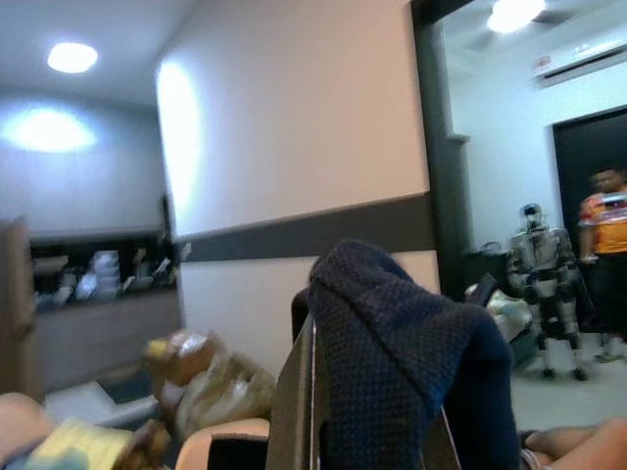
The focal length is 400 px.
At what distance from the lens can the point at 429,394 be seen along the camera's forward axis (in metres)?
0.06

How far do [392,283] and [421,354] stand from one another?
0.01m

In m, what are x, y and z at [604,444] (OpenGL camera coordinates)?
(0.707, -0.507, -0.969)

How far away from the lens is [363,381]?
6.4 cm

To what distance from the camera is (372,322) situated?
69 mm

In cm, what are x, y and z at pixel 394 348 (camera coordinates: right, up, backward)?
(1.3, -1.9, -6.6)

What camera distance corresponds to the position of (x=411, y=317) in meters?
0.07

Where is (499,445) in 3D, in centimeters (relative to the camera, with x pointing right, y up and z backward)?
(3.8, -4.3, -8.1)

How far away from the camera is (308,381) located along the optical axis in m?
0.07

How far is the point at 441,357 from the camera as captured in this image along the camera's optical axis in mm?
66

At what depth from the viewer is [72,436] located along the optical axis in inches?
47.00

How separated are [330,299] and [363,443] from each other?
2.6 centimetres

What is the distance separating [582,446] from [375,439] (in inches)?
49.07

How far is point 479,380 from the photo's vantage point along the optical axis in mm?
73

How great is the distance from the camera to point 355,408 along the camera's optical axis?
62 millimetres
